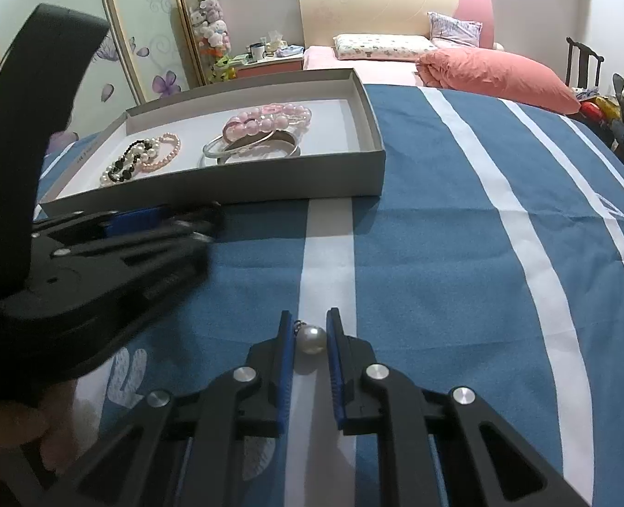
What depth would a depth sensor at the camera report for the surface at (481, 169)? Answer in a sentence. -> The camera is separated from the surface at (481, 169) by 19.4 centimeters.
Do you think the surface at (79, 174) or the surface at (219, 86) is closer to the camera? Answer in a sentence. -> In this photo, of the surface at (79, 174) and the surface at (219, 86), the one closer to the camera is the surface at (79, 174).
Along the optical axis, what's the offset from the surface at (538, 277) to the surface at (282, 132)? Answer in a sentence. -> The range offset of the surface at (282, 132) beyond the surface at (538, 277) is 9.7 centimeters.
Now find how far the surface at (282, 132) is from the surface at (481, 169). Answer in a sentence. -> Going straight from the surface at (481, 169) to the surface at (282, 132) covers 17.0 centimeters.
